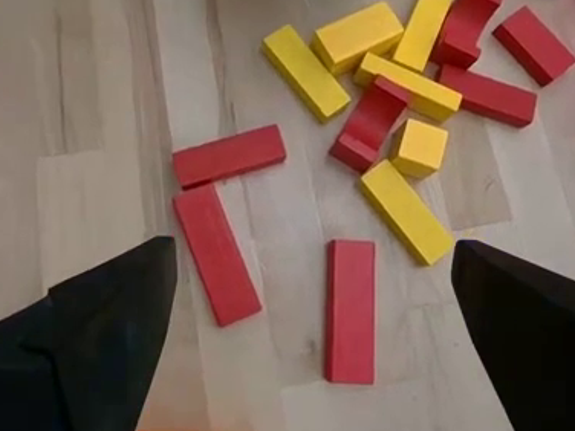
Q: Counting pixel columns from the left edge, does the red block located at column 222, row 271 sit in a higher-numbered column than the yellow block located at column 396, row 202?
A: no
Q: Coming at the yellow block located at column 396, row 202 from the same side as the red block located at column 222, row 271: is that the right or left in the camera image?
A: left
